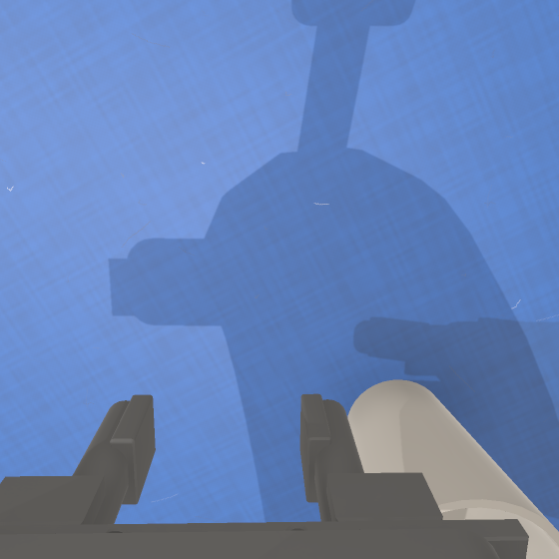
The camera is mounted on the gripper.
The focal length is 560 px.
The forward distance from the fingertips along the gripper's axis to the surface at [102, 15] is 112 mm.
Distance from the fingertips to the cup: 84 mm.
Depth aside, aligning with the surface at [102, 15] needs a move of 58 mm left and 136 mm up.
Relative to the end effector, the surface at [163, 345] falls on the left.
In end-effector coordinates, the vertical delta from the gripper's pointing axis to the surface at [75, 99] is 101 mm up.
